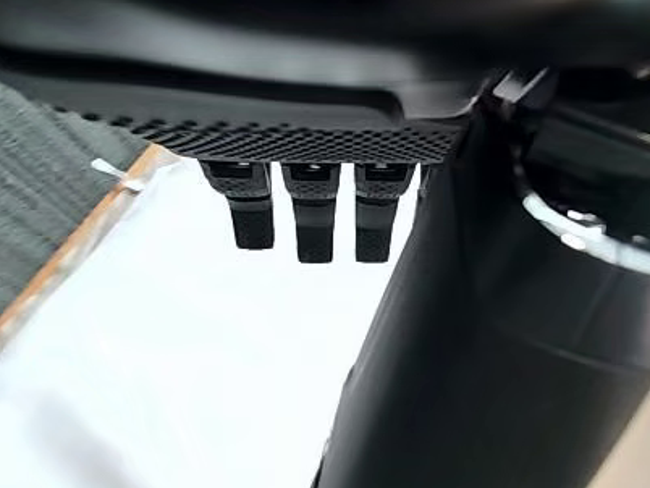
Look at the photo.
**distance from camera to the point at (x=62, y=333)? Don't use digits.**
thirty-five centimetres

**Tell me if the point at (x=398, y=356) is nearer to the camera than 10 centimetres.**
yep

**Taking depth into account, what's the distance between the point at (x=642, y=359) and the point at (x=563, y=15)? Don't use digits.**
four centimetres

**Report the depth value at the point at (x=463, y=159). Don't use digits.**
six centimetres

**Has the point at (x=642, y=359) got more than 10 centimetres of space between it and the camera?**
nope

**Straight-line distance, the point at (x=463, y=159) to the point at (x=196, y=450)? Don't use digits.**
thirty-one centimetres

**Along the viewing direction, how far away is the point at (x=314, y=122)? Don't use digits.**
seven centimetres

**From the camera, how far is the point at (x=196, y=450)? Don't use digits.**
thirty-two centimetres

